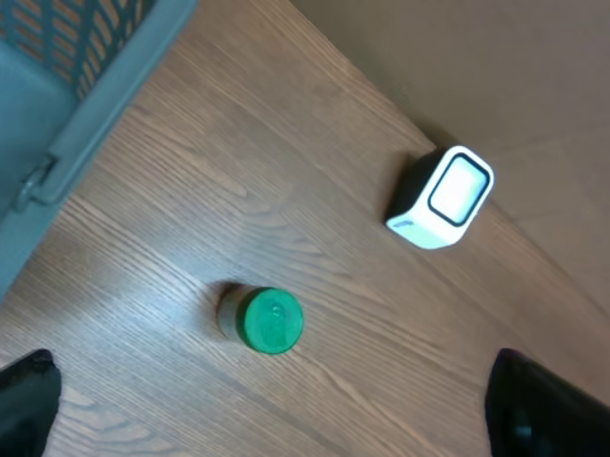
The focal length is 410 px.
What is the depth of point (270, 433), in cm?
48.8
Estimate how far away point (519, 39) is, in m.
0.448
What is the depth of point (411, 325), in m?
0.584
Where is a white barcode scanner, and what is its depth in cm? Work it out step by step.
Position in the image: (447, 179)
Edges: (410, 242), (468, 149)
Size in pixels = sqrt((468 - 410)**2 + (242 - 149)**2) = 110 px
True size ~ 14.2 cm
Depth = focal length * true size / size in pixels = 410 * 14.2 / 110 = 52.9 cm
